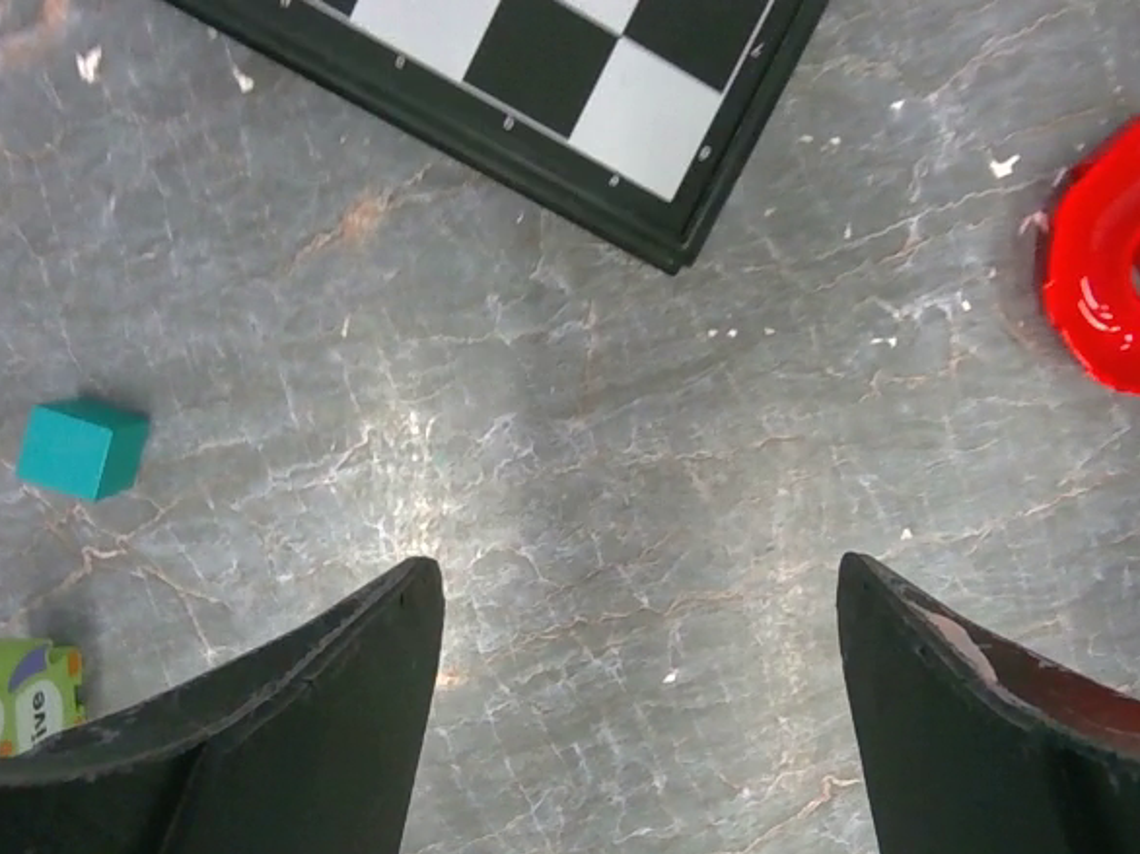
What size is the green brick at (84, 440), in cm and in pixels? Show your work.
Physical size ≈ 3.1 cm
Opposite edges: (70, 493), (95, 401)
Apparent size = √((95 − 70)² + (493 − 401)²) = 95 px
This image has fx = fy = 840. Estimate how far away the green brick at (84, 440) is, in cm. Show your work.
Depth = focal length × physical size ÷ apparent size = 840 × 3.1 ÷ 95 = 27.4 cm
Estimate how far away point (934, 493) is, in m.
0.325
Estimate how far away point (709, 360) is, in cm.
30.7
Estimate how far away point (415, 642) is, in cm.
12.8
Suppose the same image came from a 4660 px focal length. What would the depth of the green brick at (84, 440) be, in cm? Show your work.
Depth = focal length × physical size ÷ apparent size = 4660 × 3.1 ÷ 95 = 152.1 cm
